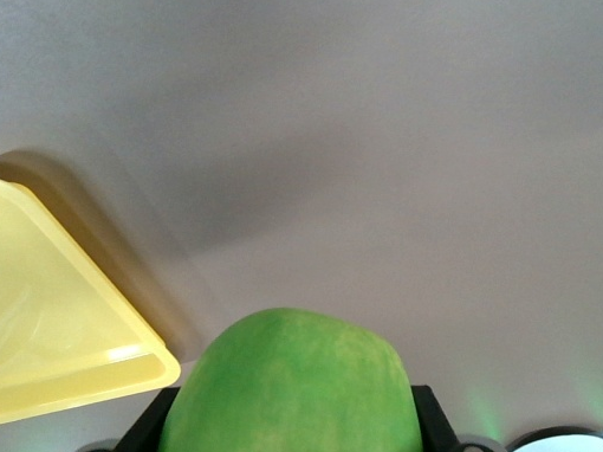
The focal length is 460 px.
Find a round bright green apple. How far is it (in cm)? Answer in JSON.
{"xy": [291, 421], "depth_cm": 10.3}
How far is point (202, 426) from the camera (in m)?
0.11
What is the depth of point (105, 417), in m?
0.56
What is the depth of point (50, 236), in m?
0.34
